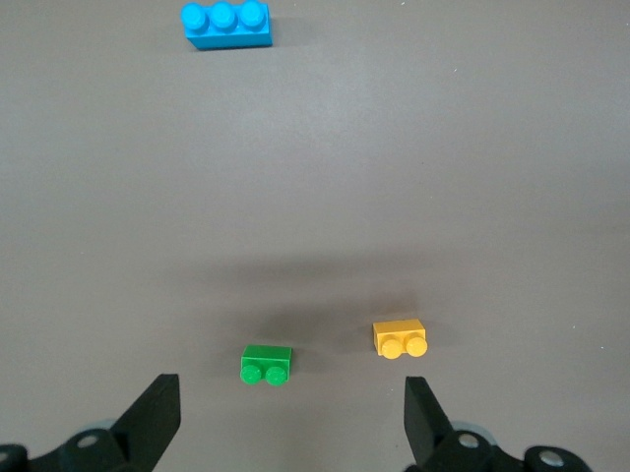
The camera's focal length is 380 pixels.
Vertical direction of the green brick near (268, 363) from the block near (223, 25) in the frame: down
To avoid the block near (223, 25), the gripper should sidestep right.
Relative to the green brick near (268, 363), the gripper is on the right.
